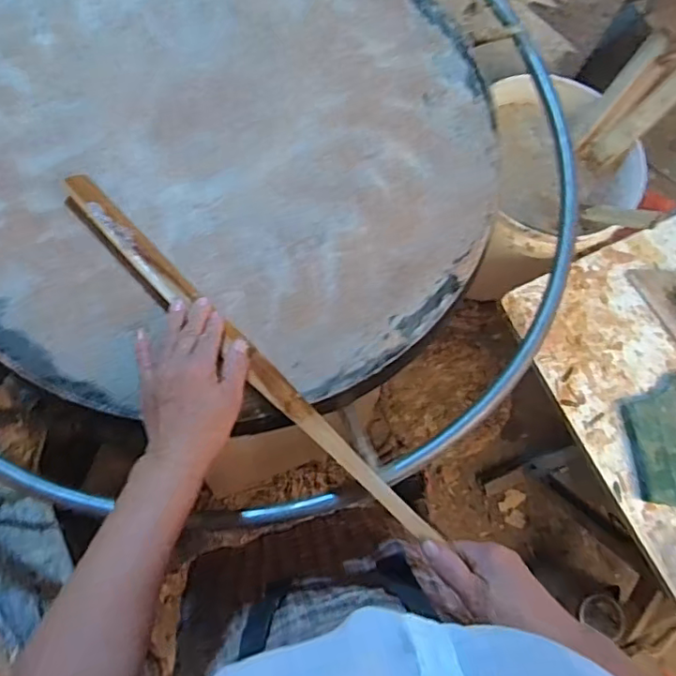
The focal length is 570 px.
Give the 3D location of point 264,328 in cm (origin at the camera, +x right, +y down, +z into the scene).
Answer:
(-7.4, -1.0, 55.6)

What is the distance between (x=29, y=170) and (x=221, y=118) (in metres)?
0.211

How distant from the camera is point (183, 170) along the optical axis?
1.933 ft

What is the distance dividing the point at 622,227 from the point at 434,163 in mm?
375

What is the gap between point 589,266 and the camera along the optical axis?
840 mm

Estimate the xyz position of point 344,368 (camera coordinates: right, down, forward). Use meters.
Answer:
(0.004, 0.029, 0.564)

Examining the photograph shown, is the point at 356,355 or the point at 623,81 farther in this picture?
the point at 623,81

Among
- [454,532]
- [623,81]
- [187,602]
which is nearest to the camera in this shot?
[187,602]

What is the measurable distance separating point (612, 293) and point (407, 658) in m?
0.675

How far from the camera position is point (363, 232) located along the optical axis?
1.972ft

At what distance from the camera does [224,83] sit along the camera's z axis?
0.619 m

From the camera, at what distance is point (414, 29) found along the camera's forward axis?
2.204 ft

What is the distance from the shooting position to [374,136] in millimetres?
625

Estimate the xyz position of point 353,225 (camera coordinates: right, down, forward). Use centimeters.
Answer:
(1.4, -12.0, 60.1)

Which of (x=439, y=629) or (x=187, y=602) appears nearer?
(x=439, y=629)

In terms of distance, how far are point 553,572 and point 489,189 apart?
1090 millimetres

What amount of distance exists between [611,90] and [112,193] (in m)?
0.746

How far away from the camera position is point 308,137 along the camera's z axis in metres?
0.616

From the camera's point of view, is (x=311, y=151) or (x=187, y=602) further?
(x=187, y=602)

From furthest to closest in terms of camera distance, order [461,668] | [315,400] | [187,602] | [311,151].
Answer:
1. [187,602]
2. [311,151]
3. [315,400]
4. [461,668]

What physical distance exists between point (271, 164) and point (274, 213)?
57 mm

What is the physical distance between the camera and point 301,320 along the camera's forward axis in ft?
1.848

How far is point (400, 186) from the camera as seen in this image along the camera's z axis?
2.027ft
